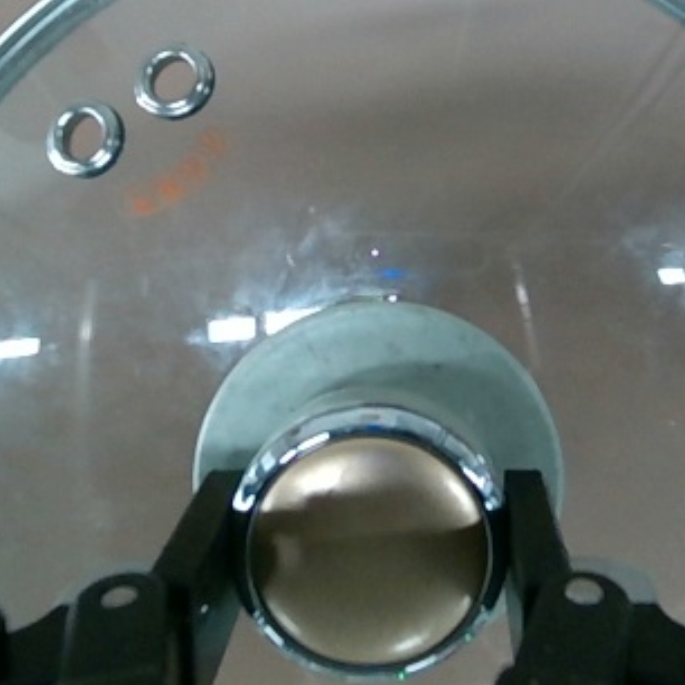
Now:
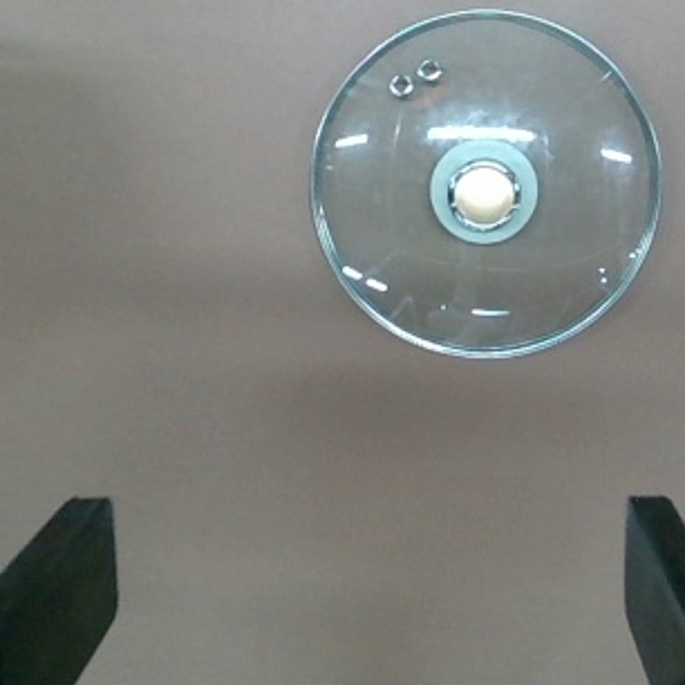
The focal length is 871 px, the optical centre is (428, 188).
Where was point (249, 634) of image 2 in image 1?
out of view
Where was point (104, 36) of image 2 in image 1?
out of view
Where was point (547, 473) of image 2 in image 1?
hidden
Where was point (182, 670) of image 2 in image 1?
out of view
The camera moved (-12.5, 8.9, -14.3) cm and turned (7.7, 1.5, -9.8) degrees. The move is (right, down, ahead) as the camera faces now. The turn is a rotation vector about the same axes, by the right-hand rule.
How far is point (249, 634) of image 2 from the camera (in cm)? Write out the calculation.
Same point in image 1: out of view, so can't triangulate
Estimated depth ≈ 63.5 cm
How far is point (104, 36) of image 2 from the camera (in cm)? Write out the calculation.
Same point in image 1: out of view, so can't triangulate
Estimated depth ≈ 59.9 cm
